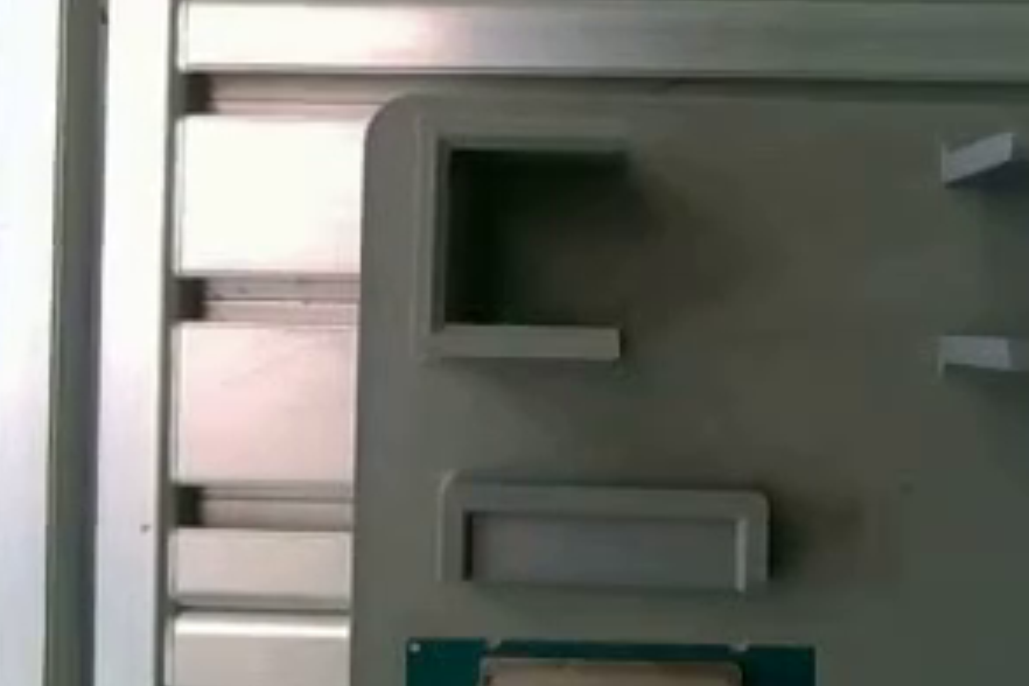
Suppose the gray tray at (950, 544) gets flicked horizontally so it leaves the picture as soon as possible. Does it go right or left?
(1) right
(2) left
1
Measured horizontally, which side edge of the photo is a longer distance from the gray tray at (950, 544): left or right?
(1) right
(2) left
2
